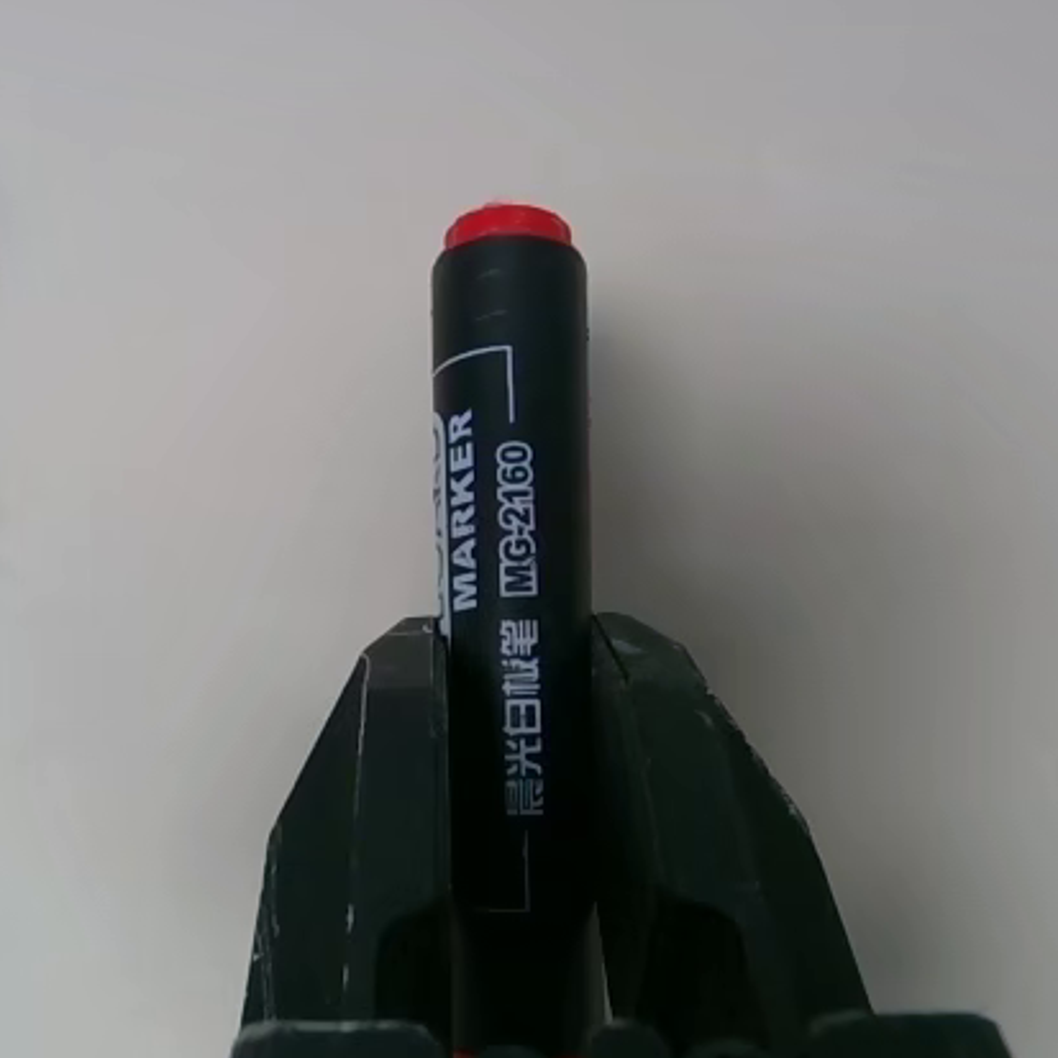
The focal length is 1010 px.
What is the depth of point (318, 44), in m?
0.188
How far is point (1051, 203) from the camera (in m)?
0.186
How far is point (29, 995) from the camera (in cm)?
15.5
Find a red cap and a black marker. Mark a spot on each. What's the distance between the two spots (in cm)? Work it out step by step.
Red cap: at (518, 224), depth ≈ 11.6 cm
Black marker: at (508, 280), depth ≈ 11.4 cm
Offset in the image plane ≈ 0.7 cm
Depth offset = 11.6 - 11.4 = 0.2 cm
Distance = √(offset in the image plane² + depth offset²) = √(0.7² + 0.2²) = 0.7 cm
